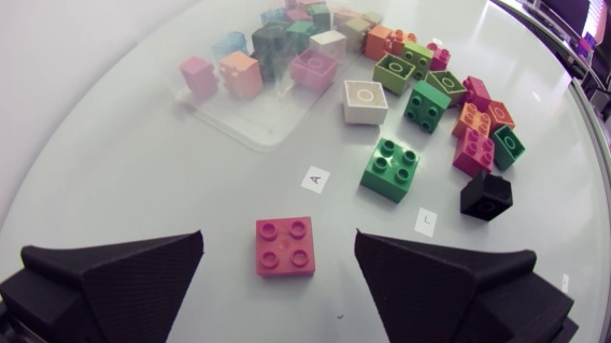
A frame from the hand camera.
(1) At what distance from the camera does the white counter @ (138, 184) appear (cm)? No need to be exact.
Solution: It's 18 centimeters away.
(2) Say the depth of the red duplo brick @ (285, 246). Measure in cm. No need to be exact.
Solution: Roughly 13 centimeters.
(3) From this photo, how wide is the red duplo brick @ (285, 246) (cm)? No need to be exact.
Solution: Looks like 3 centimeters.
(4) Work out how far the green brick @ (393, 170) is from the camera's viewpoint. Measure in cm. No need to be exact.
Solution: Approximately 14 centimeters.
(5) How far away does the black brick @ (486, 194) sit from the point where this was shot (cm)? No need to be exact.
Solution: That's 11 centimeters.
